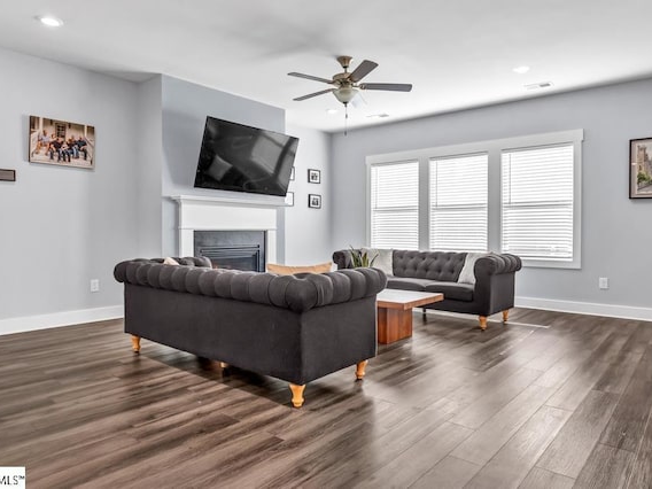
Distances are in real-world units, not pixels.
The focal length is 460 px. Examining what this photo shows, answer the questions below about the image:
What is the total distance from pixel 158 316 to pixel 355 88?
108 inches

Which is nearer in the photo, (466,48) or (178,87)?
(466,48)

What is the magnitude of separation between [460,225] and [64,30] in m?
5.26

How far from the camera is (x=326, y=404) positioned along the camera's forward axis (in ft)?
8.68

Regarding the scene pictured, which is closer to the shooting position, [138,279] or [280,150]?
[138,279]

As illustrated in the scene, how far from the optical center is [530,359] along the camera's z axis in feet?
11.8

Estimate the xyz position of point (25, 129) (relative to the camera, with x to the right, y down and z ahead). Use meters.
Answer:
(-3.01, -1.16, 4.58)

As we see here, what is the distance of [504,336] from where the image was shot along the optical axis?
4.39 meters

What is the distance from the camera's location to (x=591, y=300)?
557 cm

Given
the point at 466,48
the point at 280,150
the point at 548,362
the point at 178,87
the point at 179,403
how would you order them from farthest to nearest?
1. the point at 280,150
2. the point at 178,87
3. the point at 466,48
4. the point at 548,362
5. the point at 179,403

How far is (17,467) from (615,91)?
6486 mm

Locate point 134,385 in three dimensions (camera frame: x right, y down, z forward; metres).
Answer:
(-1.24, 0.92, 2.97)

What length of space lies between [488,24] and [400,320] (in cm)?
266

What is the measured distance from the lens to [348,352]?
289 centimetres

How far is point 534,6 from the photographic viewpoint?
11.5ft

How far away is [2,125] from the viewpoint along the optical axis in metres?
4.43

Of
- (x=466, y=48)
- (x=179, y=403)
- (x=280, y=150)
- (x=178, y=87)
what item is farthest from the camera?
(x=280, y=150)

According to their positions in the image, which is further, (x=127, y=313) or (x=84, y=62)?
(x=84, y=62)

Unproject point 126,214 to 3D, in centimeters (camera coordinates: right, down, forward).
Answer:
(-234, -36, 535)

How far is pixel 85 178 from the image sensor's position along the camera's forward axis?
5029 millimetres

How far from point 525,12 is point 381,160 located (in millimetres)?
3975

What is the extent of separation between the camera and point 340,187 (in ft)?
26.5

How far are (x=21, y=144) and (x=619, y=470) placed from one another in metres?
5.38
